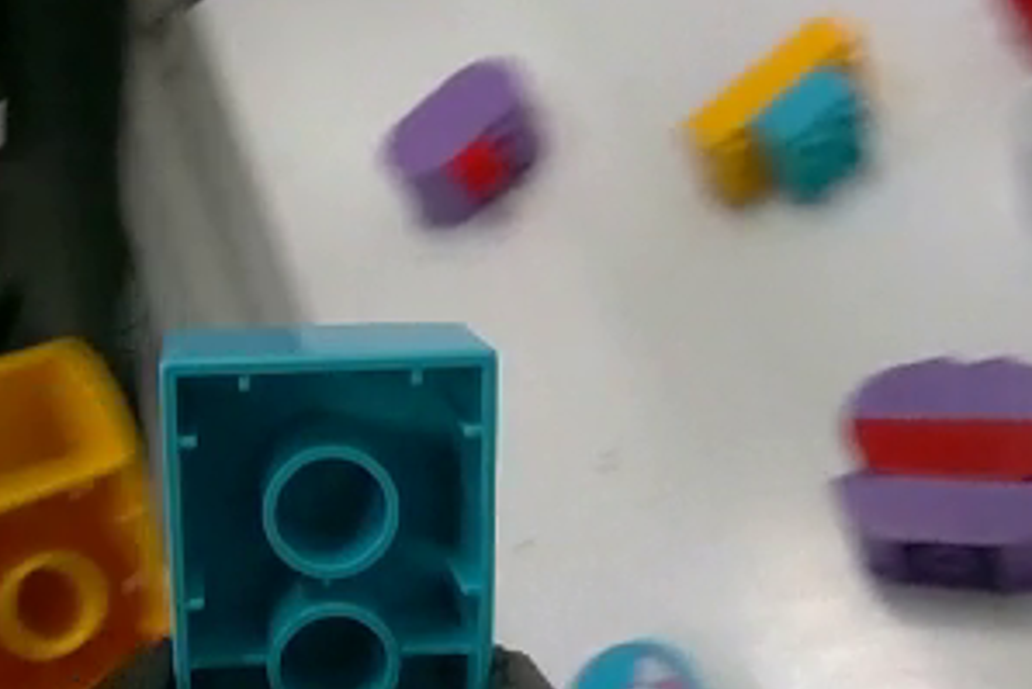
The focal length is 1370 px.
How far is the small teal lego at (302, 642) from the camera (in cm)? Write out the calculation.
True size: about 3.1 cm
Endpoints: (174, 642), (490, 642)
Size in pixels = 490 - 174 = 316 px
Depth = focal length * true size / size in pixels = 1370 * 3.1 / 316 = 13.4 cm
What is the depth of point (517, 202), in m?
0.537
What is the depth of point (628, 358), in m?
0.475
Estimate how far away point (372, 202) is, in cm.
57.6
